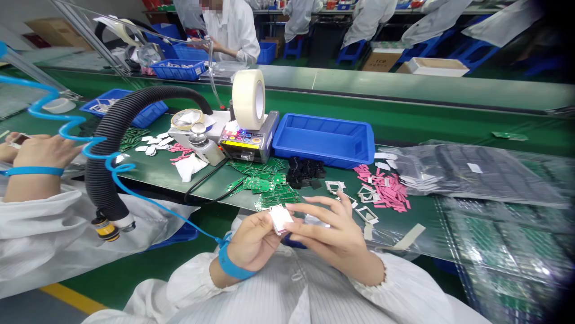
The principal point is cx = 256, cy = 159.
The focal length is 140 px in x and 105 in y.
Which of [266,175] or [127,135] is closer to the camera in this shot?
[266,175]

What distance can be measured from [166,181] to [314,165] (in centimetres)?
42.1

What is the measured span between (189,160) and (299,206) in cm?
35.5

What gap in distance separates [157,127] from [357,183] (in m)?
0.722

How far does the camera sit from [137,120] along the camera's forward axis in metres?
0.490

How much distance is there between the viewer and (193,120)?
1.195 ft

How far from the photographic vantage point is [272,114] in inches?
14.07

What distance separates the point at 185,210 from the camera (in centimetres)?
66.7

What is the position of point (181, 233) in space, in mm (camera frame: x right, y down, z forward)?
(-454, 596, 847)

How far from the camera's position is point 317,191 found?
35.6 cm

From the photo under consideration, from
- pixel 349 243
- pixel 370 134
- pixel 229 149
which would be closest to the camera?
pixel 349 243

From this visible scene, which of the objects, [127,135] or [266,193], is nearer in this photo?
[266,193]

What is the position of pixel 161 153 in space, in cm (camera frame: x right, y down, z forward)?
(-31.4, -2.9, 46.2)

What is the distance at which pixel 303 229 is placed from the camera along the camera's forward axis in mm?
168

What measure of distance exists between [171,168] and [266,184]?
0.969 ft

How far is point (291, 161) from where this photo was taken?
15.61 inches

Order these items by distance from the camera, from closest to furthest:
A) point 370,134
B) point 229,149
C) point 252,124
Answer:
point 252,124
point 229,149
point 370,134

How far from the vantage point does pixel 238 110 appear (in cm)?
22.8

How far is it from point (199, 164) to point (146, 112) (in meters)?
0.354

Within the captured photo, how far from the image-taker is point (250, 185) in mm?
359

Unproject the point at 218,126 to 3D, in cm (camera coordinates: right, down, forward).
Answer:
(-10.5, -12.3, 38.4)

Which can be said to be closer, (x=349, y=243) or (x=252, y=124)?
(x=349, y=243)

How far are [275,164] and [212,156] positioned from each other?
178mm
